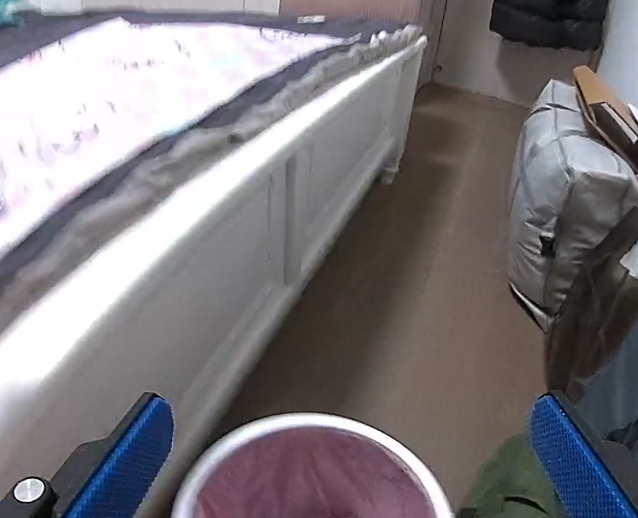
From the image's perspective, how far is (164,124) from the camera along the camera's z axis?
1.470 feet

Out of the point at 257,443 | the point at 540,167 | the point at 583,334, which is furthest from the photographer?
the point at 540,167

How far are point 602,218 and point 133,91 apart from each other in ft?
2.746

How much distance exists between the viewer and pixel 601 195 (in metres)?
0.699

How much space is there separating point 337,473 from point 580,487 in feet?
1.516

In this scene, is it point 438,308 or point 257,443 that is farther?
point 438,308

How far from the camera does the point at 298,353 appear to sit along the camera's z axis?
85.2 centimetres

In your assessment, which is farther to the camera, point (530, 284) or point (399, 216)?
point (399, 216)

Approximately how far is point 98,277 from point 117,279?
0.016 m

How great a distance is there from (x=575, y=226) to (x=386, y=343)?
0.443 meters

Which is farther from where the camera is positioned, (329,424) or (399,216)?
(399,216)

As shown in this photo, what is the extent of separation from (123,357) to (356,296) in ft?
2.175

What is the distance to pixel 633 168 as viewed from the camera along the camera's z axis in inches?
31.73

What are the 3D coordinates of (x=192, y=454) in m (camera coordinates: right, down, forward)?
(-0.175, 0.264, 0.554)

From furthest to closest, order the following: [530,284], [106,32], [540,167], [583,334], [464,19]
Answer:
[464,19], [106,32], [530,284], [540,167], [583,334]

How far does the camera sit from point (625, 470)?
2.63 inches

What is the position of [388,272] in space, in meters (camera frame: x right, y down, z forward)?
(0.163, 0.031, 1.051)

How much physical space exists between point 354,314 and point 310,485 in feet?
1.541

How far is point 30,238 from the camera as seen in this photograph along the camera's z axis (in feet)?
0.957

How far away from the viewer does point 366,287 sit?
3.298 ft

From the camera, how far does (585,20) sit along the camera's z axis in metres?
1.582

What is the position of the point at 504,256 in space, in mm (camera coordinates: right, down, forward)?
(495, -8, 1129)

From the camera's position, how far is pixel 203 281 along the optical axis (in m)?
0.492
